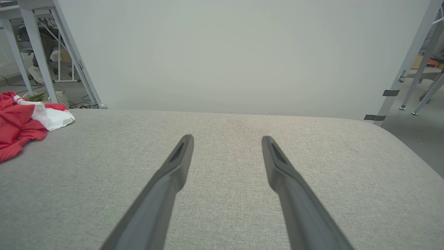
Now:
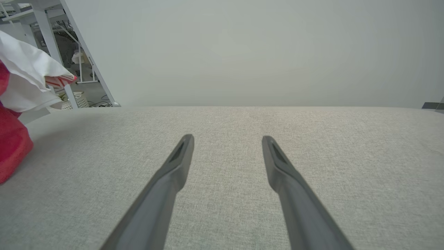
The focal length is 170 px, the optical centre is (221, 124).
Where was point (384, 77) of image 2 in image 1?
[333, 94]
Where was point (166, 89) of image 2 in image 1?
[154, 94]
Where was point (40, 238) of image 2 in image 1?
[64, 208]
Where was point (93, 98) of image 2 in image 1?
[73, 98]
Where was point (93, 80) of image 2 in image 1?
[72, 79]
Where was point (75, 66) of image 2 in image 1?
[53, 63]
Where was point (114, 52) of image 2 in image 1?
[106, 58]
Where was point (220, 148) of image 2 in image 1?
[203, 145]
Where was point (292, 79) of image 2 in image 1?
[263, 92]
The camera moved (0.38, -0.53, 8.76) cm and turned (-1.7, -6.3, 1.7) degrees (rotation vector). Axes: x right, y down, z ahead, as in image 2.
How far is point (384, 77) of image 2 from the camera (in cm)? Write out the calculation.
Same point in image 1: (333, 94)
Lens distortion: too large to triangulate
Depth ~ 43.1 cm
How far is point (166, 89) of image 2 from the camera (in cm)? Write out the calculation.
Same point in image 1: (154, 94)
Lens distortion: small
Without the rotation = (154, 94) rotated by (1.7, 6.3, -1.7) degrees = (174, 92)
Disparity in x = 174 - 166 = 8 px, too small to triangulate
Depth ~ 66.4 cm
